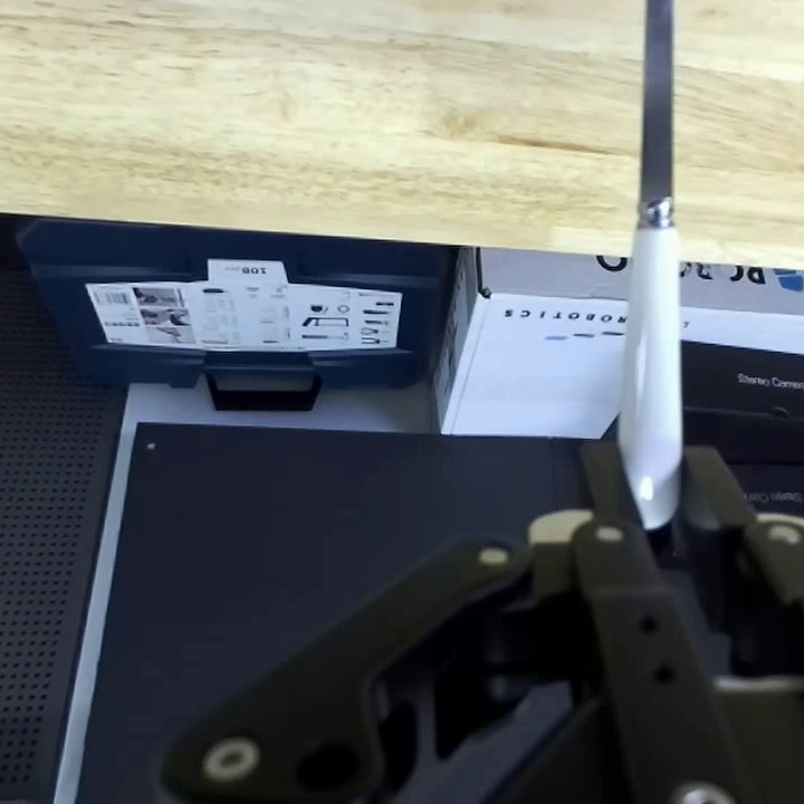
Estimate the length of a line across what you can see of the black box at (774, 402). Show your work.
True size ≈ 11.2 cm
Edge pixels: (768, 462), (780, 353)
Size in the image = √((780 − 768)² + (462 − 353)²) = 110 px
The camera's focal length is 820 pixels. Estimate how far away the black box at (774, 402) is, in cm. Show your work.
Depth = focal length × true size / size in the image = 820 × 11.2 / 110 = 83.5 cm
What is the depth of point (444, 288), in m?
0.814
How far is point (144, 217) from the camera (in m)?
0.397
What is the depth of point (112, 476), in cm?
87.5
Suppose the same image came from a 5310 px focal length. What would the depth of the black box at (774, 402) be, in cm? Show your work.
Depth = focal length × true size / size in the image = 5310 × 11.2 / 110 = 540.7 cm
